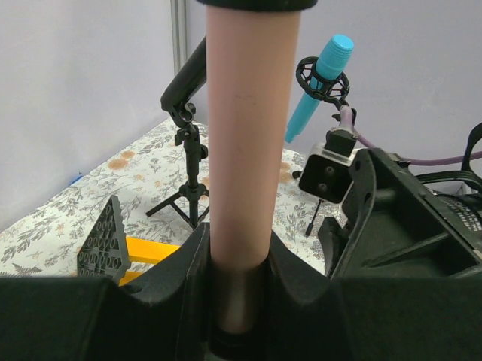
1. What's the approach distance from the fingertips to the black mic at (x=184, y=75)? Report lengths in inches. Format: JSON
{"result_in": 11.0}
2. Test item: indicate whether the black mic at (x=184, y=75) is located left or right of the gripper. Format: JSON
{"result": "left"}
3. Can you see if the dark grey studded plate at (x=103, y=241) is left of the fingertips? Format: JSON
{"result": true}
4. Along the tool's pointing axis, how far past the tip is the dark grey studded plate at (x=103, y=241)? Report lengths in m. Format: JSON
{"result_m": 0.136}
